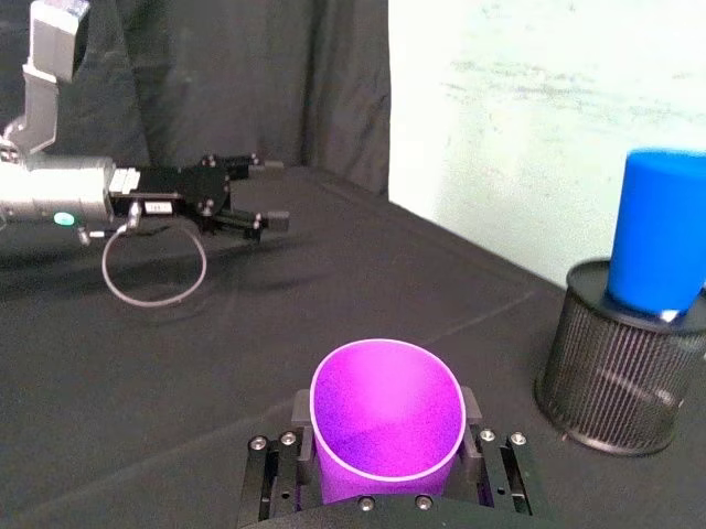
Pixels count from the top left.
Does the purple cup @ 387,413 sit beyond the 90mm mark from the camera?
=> Yep.
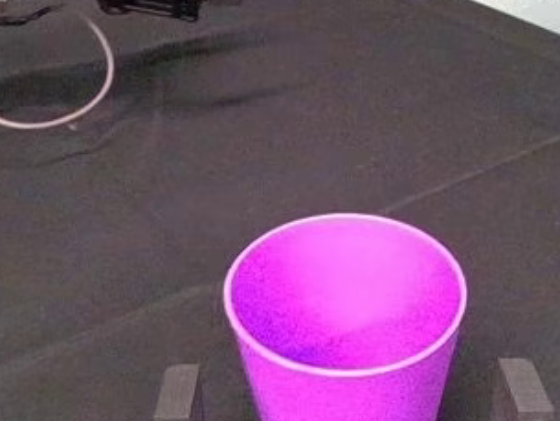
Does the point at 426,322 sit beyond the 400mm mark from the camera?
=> Nope.
